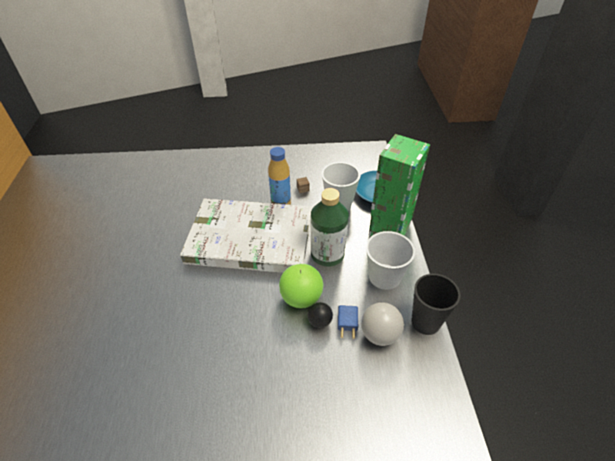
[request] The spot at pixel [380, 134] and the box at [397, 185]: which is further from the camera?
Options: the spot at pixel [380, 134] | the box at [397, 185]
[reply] the spot at pixel [380, 134]
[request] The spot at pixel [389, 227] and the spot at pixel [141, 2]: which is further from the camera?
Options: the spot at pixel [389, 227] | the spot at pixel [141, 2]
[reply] the spot at pixel [141, 2]
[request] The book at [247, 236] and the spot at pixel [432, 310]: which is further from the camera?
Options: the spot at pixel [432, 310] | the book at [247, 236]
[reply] the book at [247, 236]
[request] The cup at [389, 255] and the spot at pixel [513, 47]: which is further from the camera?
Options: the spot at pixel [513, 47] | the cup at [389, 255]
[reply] the spot at pixel [513, 47]
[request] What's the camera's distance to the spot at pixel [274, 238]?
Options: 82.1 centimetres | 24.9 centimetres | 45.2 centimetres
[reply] 82.1 centimetres
